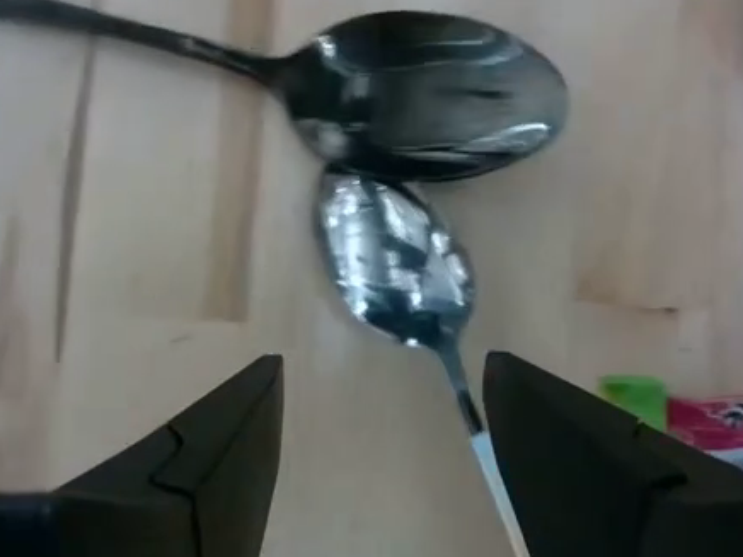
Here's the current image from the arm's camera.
Operator: Give the straight-line distance between the silver spoon at (x=425, y=97) and the tool tip. No need to be exact. Don't use digits.
Robot: six centimetres
